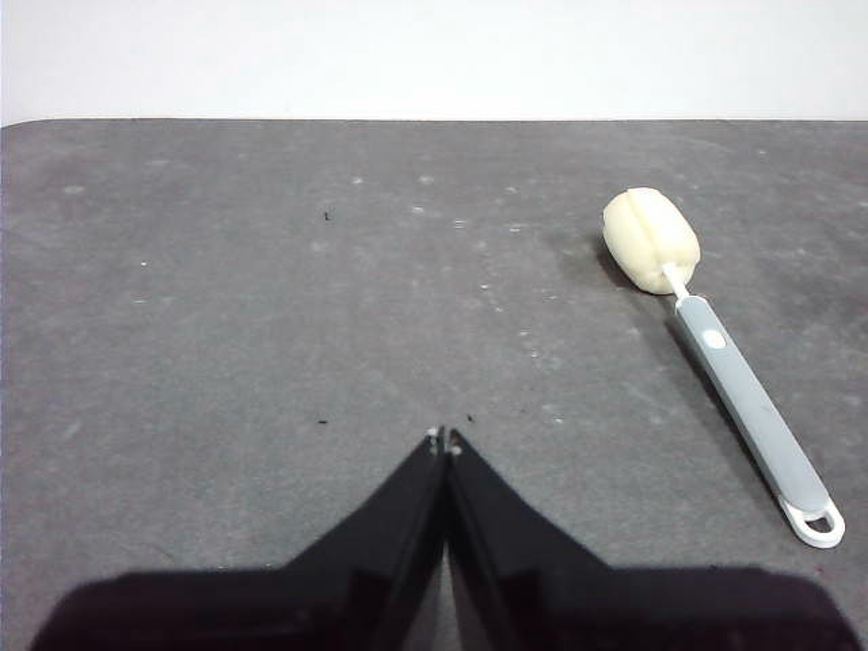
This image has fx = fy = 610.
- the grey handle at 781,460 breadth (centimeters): 2
